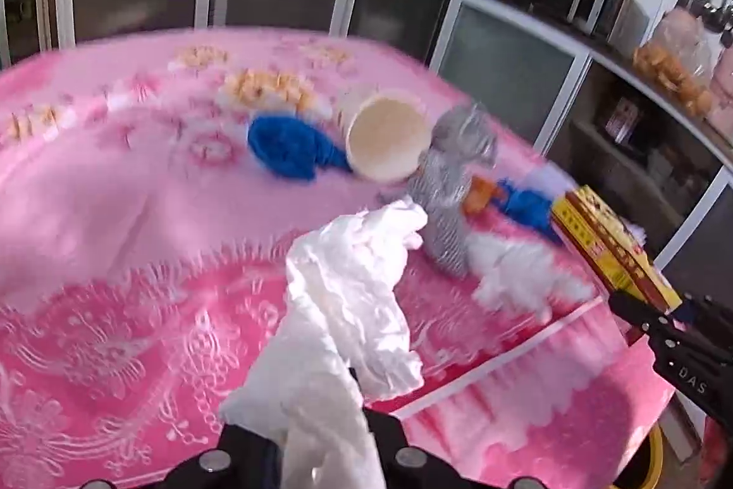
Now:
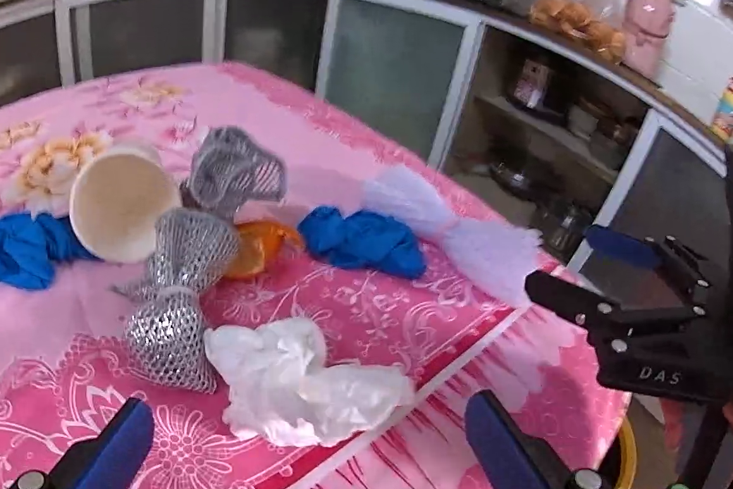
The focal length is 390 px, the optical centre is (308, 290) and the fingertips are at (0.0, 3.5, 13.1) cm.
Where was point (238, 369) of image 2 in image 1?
[497, 262]
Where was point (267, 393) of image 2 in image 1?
[519, 280]
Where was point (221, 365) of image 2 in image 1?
[481, 259]
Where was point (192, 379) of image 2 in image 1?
[457, 266]
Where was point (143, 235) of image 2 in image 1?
[397, 162]
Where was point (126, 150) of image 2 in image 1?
[400, 95]
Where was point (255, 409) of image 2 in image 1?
[509, 290]
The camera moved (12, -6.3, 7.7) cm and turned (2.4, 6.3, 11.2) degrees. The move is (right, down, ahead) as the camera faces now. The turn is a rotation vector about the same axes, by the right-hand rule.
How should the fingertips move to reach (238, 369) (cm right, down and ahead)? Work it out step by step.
In image 1: (497, 262)
Lens distortion: too large to triangulate
Depth by eye ≈ 15.3 cm
Right of the camera ≈ -2.9 cm
Down from the camera ≈ 3.2 cm
Offset = (right, down, depth) - fingertips = (-2.9, 3.2, 15.3) - (0.0, 3.5, 13.1) = (-2.9, -0.3, 2.2) cm
Between the fingers? no
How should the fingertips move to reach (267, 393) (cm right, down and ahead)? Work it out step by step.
In image 1: (519, 280)
Lens distortion: too large to triangulate
Depth by eye ≈ 13.9 cm
Right of the camera = (x - centre x) × depth / focal length = (267 - 308) × 13.9 / 390 = -1.5 cm
Down from the camera = (y - centre y) × depth / focal length = (393 - 290) × 13.9 / 390 = 3.7 cm
Offset = (right, down, depth) - fingertips = (-1.5, 3.7, 13.9) - (0.0, 3.5, 13.1) = (-1.5, 0.2, 0.8) cm
Between the fingers? maybe
